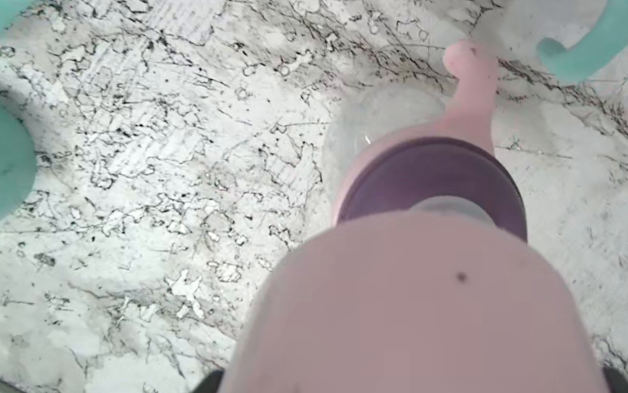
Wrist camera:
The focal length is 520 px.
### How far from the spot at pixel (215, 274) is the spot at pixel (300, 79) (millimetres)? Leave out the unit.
119

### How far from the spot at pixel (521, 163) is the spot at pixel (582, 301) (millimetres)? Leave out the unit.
102

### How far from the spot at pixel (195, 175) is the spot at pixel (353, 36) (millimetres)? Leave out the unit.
117

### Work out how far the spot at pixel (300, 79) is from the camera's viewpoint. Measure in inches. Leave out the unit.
11.7

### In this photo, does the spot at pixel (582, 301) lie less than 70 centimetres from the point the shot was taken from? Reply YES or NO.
YES

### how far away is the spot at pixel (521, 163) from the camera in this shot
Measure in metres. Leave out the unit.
0.309

